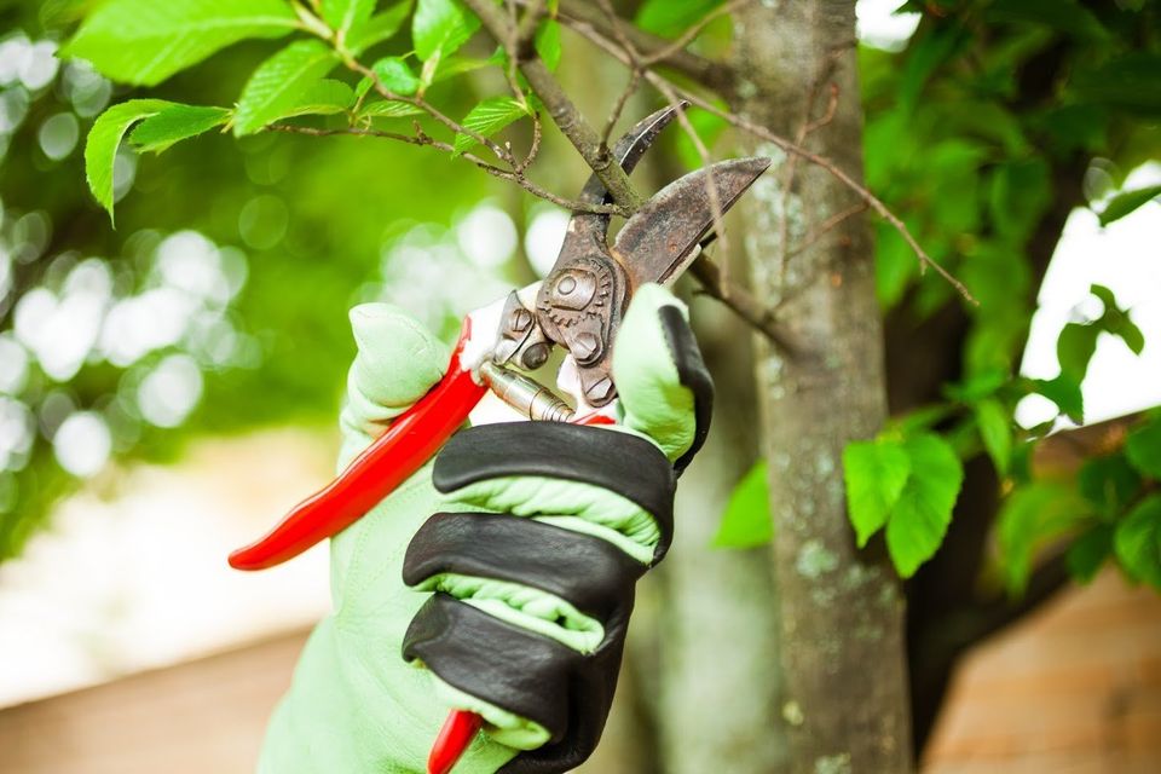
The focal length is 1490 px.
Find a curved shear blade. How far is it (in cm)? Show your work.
Position in the image: (596, 190)
Endpoints: (550, 272), (682, 100)
Apparent span = √((682 - 550)² + (272 - 100)²) = 217 px
Real span ≈ 6.4 cm
Distance from the camera = focal length · real span / apparent span = 1490 · 6.4 / 217 = 43.9 cm
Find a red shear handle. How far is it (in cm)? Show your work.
Position in the image: (373, 471)
Endpoints: (235, 567), (474, 381)
Apparent span = √((474 - 235)² + (567 - 381)²) = 303 px
Real span ≈ 9.6 cm
Distance from the camera = focal length · real span / apparent span = 1490 · 9.6 / 303 = 47.2 cm
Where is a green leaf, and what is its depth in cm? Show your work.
Position in the image: (924, 502)
Endpoints: (905, 577), (941, 438)
Apparent span = √((941 - 905)² + (577 - 438)²) = 144 px
Real span ≈ 5.1 cm
Distance from the camera = focal length · real span / apparent span = 1490 · 5.1 / 144 = 52.8 cm
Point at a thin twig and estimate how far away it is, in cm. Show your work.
Position in the image: (466, 156)
Endpoints: (266, 127), (625, 214)
Apparent span = √((625 - 266)² + (214 - 127)²) = 369 px
Real span ≈ 10.3 cm
Distance from the camera = focal length · real span / apparent span = 1490 · 10.3 / 369 = 41.6 cm
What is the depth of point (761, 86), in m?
0.576
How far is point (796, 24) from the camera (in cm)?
57.0
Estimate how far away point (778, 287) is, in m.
0.583
